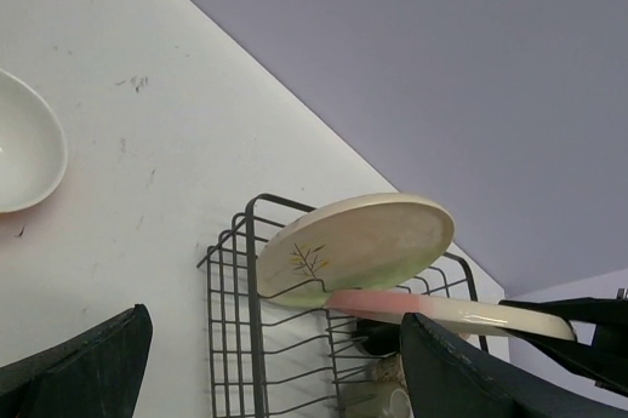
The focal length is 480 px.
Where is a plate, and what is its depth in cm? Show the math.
Location: (460, 315)
Edge pixels: (330, 298), (573, 332)
Size in the image = √((573 − 330)² + (332 − 298)²) = 245 px
Actual size ≈ 18.1 cm
Distance from the camera = focal length × actual size ÷ size in the image = 480 × 18.1 ÷ 245 = 35.5 cm
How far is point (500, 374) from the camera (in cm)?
9.3
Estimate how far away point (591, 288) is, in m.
0.94
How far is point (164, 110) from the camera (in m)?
0.52
